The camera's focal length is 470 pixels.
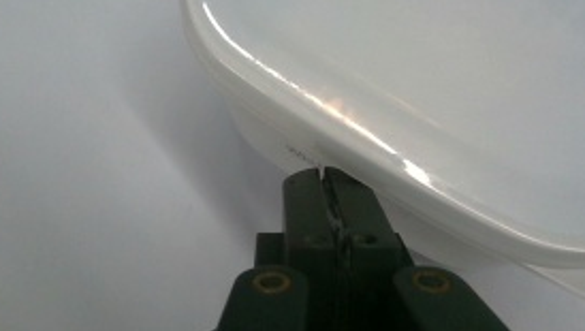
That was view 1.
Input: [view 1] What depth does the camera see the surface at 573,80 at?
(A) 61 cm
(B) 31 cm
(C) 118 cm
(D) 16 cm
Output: (D) 16 cm
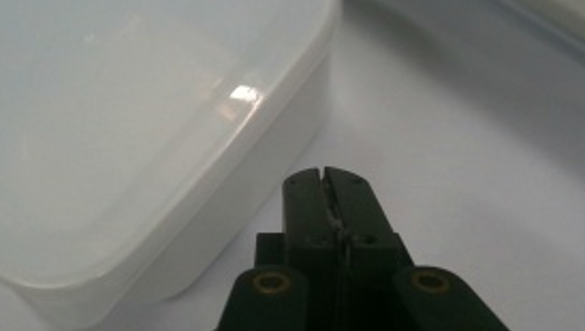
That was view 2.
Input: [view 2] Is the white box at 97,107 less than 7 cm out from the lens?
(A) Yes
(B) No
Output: (B) No
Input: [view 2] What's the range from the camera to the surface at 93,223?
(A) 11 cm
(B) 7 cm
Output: (A) 11 cm
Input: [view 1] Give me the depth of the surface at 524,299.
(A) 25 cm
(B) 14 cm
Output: (B) 14 cm
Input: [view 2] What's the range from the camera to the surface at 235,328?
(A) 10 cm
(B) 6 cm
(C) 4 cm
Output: (B) 6 cm
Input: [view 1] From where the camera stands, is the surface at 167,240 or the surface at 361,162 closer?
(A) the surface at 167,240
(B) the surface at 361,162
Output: (B) the surface at 361,162
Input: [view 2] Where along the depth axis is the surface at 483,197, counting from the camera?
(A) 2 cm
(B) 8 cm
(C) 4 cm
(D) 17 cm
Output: (D) 17 cm
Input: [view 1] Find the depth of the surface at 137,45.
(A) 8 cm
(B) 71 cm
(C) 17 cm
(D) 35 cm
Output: (C) 17 cm
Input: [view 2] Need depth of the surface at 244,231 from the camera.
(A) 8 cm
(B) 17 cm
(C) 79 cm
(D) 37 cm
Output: (B) 17 cm
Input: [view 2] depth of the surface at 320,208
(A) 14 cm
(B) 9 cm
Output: (B) 9 cm
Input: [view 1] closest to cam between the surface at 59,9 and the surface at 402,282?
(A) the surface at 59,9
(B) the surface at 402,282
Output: (B) the surface at 402,282
